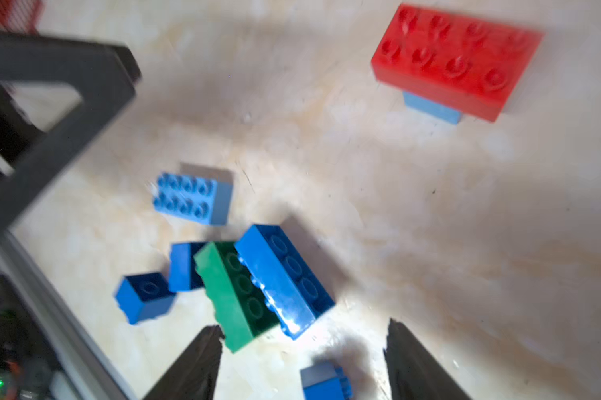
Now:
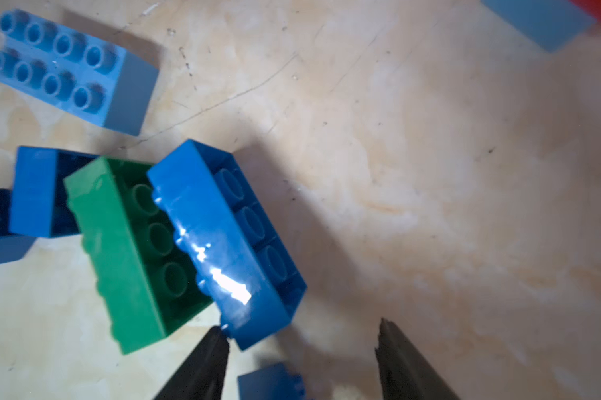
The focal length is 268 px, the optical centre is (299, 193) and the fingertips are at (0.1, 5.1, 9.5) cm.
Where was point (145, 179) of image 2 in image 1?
[233, 249]
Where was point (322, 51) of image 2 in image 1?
[321, 154]
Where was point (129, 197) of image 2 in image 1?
[226, 262]
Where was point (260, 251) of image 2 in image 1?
[299, 282]
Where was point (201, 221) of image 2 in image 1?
[263, 269]
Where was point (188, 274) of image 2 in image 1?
[262, 304]
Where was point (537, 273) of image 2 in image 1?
[486, 268]
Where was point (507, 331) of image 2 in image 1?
[477, 314]
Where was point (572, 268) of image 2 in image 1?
[511, 260]
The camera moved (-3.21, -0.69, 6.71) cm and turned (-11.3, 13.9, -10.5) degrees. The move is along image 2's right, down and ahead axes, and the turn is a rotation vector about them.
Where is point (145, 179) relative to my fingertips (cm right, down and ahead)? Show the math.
In image 1: (233, 249)
Lens distortion: small
With the camera's turn undone = (233, 249) rotated by (11.3, -13.9, 10.5) degrees = (155, 178)
Parallax in x = 155 - 145 = 10 px
Pixels from centre = 155 - 299 = -144 px
Depth = (focal length * move right - pixels from centre * move ahead) / parallax = (268 * (-3.21) - (-144) * 6.71) / 10 = (-860.28 - (-966.24)) / 10 = 105.96 / 10 = 10.6 cm
Right of the camera = (x - centre x) * depth / focal length = (145 - 299) * 10.6 / 268 = -6.1 cm
Down from the camera = (y - centre y) * depth / focal length = (179 - 193) * 10.6 / 268 = -0.6 cm
From the fingertips = (right, down, depth) - fingertips = (-6.1, -0.6, 10.6) - (0.1, 5.1, 9.5) = (-6.2, -5.7, 1.1) cm
Would the fingertips close on that exact spot? no
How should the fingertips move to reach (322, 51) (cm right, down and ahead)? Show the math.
In image 1: (321, 154)
Lens distortion: small
With the camera's turn undone = (321, 154) rotated by (11.3, -13.9, 10.5) degrees = (267, 96)
Parallax in x = 267 - 322 = -55 px
Pixels from centre = 267 - 299 = -32 px
Depth = (focal length * move right - pixels from centre * move ahead) / parallax = (268 * (-3.21) - (-32) * 6.71) / (-55) = (-860.28 - (-214.72)) / (-55) = -645.56 / (-55) = 11.7 cm
Right of the camera: about 1.0 cm
Down from the camera: about -5.8 cm
From the fingertips = (right, down, depth) - fingertips = (1.0, -5.8, 11.7) - (0.1, 5.1, 9.5) = (0.9, -10.9, 2.2) cm
Would the fingertips close on that exact spot? no
